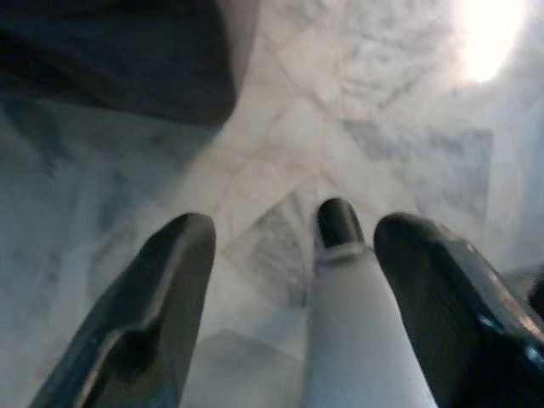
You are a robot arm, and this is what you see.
the surface at (x=334, y=32) depth (centimeters):
64.2
distance from camera to the surface at (x=422, y=184) (centimeters):
63.6
the surface at (x=415, y=128) depth (from camera) (centimeters):
63.6
viewer distance to the surface at (x=395, y=196) (centimeters):
63.8
the surface at (x=471, y=92) depth (centimeters):
63.2
